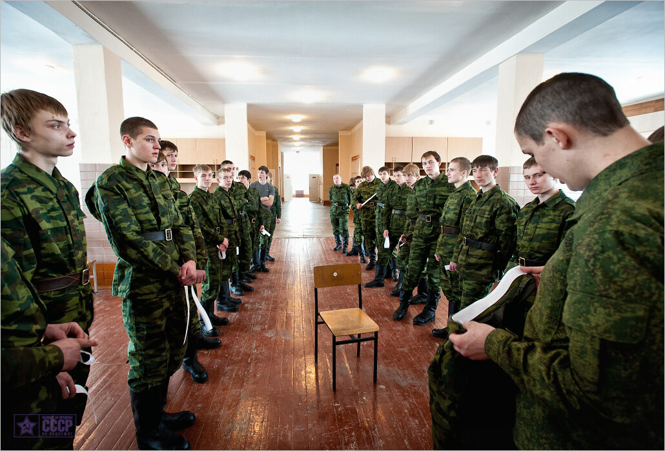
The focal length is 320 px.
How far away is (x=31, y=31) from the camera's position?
406 centimetres

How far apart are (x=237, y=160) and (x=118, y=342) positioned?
6654 millimetres

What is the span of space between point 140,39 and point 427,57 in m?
4.36

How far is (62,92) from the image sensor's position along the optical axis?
7117 millimetres

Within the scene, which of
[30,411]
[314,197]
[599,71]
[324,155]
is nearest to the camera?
[30,411]

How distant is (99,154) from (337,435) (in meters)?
4.16

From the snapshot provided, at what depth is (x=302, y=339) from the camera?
2.96m

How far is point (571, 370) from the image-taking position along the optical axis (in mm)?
692

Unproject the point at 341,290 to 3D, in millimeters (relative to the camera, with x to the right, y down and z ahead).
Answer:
(125, 869, 4266)

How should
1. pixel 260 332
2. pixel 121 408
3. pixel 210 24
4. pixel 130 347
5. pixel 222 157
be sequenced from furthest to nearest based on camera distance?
pixel 222 157, pixel 210 24, pixel 260 332, pixel 121 408, pixel 130 347

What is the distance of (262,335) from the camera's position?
3.02m

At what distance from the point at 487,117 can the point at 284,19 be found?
8.80m

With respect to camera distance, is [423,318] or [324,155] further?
[324,155]

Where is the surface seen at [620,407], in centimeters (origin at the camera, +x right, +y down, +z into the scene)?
(60, 38, 66)

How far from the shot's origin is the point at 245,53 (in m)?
5.09

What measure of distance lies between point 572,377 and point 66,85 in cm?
898

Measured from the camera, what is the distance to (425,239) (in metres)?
3.36

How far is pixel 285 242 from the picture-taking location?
7551mm

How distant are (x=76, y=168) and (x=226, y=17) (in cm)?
701

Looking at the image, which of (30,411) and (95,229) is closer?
(30,411)

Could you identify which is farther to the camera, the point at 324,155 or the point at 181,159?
the point at 324,155

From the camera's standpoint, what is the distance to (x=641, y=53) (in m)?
5.09

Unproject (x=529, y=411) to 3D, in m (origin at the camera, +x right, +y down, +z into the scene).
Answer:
(0.53, 0.50, 0.86)
